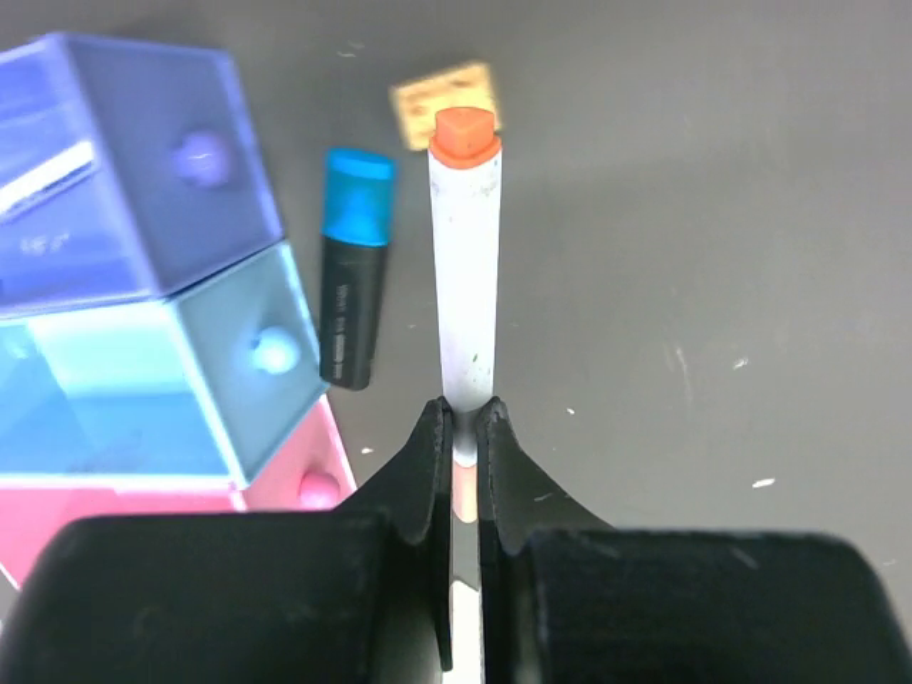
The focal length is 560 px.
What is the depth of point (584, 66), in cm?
18.7
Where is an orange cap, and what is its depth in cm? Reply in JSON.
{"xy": [465, 137], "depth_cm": 9.1}
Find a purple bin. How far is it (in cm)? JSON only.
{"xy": [114, 157], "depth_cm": 15.8}
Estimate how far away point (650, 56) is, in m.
0.181
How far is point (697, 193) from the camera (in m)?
0.197
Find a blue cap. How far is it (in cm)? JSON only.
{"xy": [358, 197], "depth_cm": 20.9}
